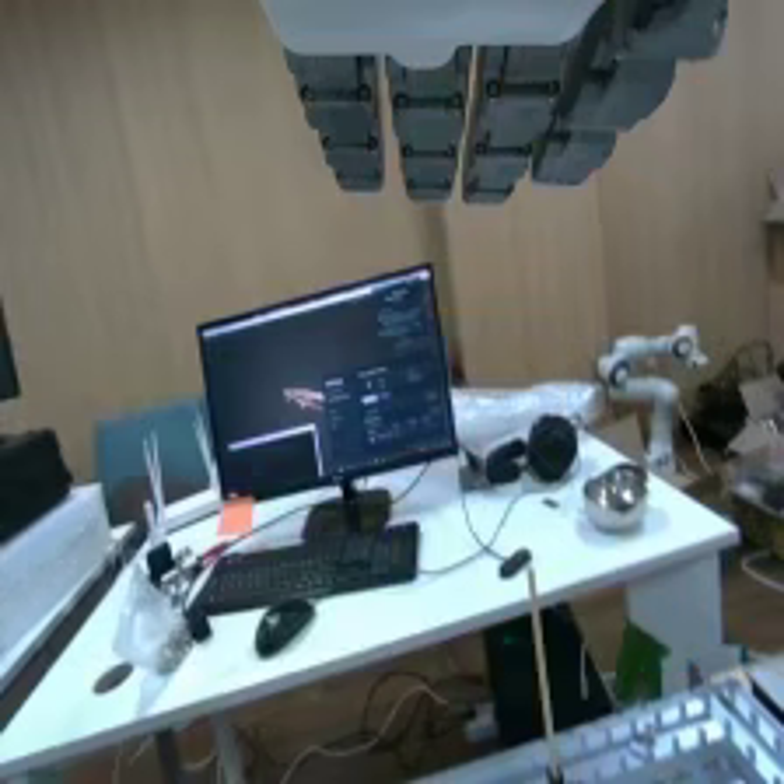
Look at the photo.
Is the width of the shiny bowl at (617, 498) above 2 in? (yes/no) yes
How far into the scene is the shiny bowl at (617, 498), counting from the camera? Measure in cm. 86.1 cm
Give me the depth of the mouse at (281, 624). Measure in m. 0.783 m
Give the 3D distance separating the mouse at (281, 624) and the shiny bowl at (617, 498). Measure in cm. 60.9 cm
